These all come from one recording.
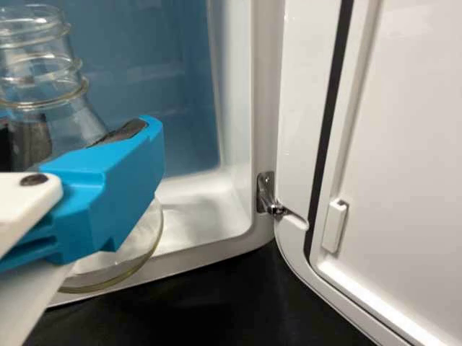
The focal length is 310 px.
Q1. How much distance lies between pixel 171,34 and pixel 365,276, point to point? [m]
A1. 0.291 m

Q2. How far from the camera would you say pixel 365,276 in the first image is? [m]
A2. 0.173 m

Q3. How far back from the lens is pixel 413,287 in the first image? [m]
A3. 0.151 m

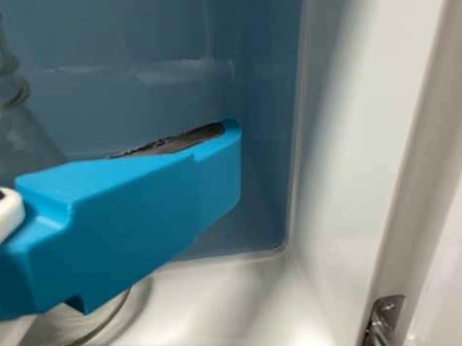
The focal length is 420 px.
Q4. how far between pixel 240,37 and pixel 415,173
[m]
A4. 0.203 m

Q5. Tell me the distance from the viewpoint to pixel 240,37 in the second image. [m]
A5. 0.292 m

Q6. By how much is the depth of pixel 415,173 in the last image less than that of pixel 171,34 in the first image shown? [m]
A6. 0.216 m

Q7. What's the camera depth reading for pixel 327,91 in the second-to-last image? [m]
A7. 0.138 m

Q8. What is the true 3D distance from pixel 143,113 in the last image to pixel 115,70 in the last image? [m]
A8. 0.038 m

